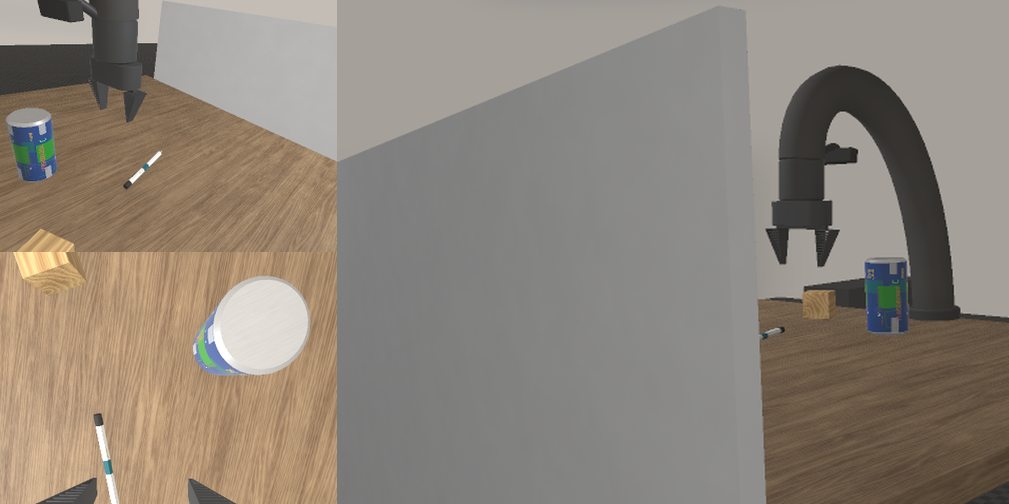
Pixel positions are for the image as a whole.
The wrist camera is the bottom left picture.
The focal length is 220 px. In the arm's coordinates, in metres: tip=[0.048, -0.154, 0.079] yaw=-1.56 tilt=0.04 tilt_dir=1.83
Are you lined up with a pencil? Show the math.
Pencil: at (106, 458)
Where the gripper would land: (152, 441)
Gap right in the picture ≈ -0.057 m
Gap up in the picture ≈ -0.020 m
Picture right, in the arm's axes = (cos(yaw), sin(yaw)) = (cos(-1.56), sin(-1.56)) = (0.011, -1.000)
Picture up, in the arm's axes = (-sin(yaw), cos(yaw)) = (1.000, 0.011)
Move = gap right * picture right + gap up * picture up = -0.057 * (0.011, -1.000) + (-0.020) * (1.000, 0.011) = (-0.021, 0.057) m
Goal = tip + move = (0.048, -0.154) + (-0.021, 0.057) = (0.027, -0.097) m
Distance to move = sqrt((-0.021)^2 + 0.057^2) = 0.061 m
Lined up (within 0.02 m)? 0.061 >= 0.02, so no
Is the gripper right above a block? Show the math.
Block: at (49, 264)
Where the gripper would land: (152, 441)
Gap right in the picture ≈ -0.099 m
Gap up in the picture ≈ 0.189 m
Picture right, in the arm's axes = (cos(yaw), sin(yaw)) = (cos(-1.56), sin(-1.56)) = (0.011, -1.000)
Picture up, in the arm's axes = (-sin(yaw), cos(yaw)) = (1.000, 0.011)
Move = gap right * picture right + gap up * picture up = -0.099 * (0.011, -1.000) + 0.189 * (1.000, 0.011) = (0.188, 0.101) m
Goal = tip + move = (0.048, -0.154) + (0.188, 0.101) = (0.236, -0.053) m
Distance to move = sqrt(0.188^2 + 0.101^2) = 0.213 m
Lined up (within 0.02 m)? 0.213 >= 0.02, so no
